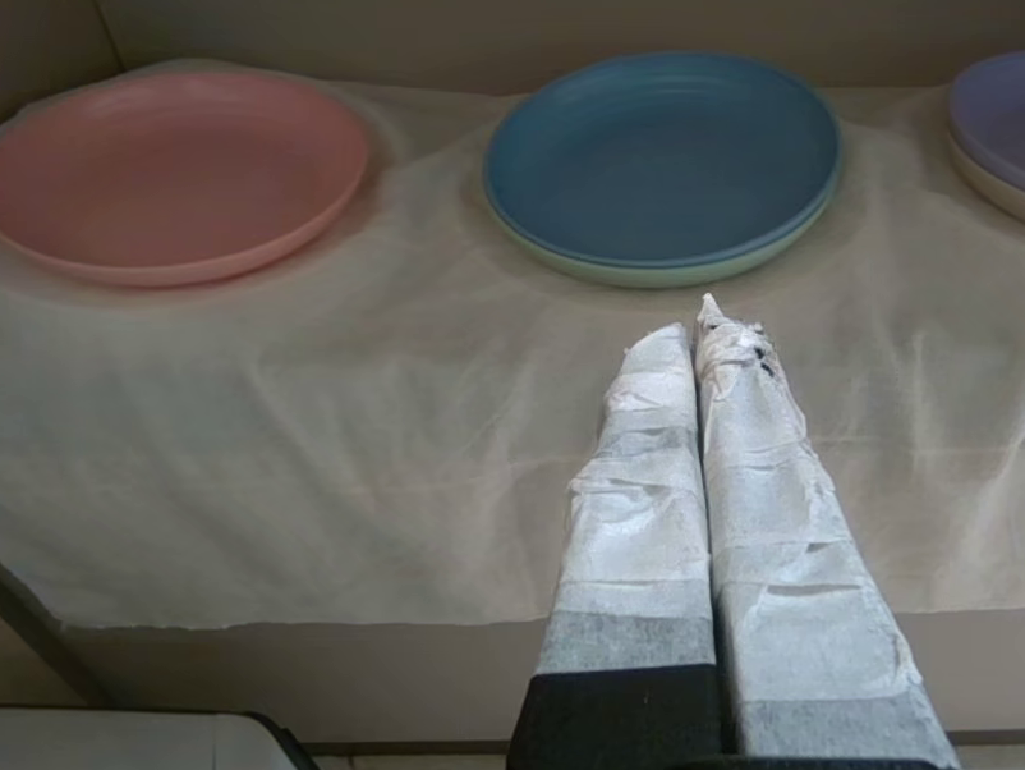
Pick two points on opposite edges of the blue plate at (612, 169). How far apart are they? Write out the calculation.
Physical span ≈ 18.9 cm
Endpoints: (485, 169), (837, 169)
Span in pixels = 837 - 485 = 352 px
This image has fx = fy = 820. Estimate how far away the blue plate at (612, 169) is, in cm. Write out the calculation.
Depth = focal length * physical span / span in pixels = 820 * 18.9 / 352 = 44.0 cm
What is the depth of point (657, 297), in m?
0.396
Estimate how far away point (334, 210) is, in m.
0.432
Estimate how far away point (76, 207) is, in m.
0.440
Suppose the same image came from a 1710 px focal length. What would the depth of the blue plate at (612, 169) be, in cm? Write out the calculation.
Depth = focal length * physical span / span in pixels = 1710 * 18.9 / 352 = 91.8 cm
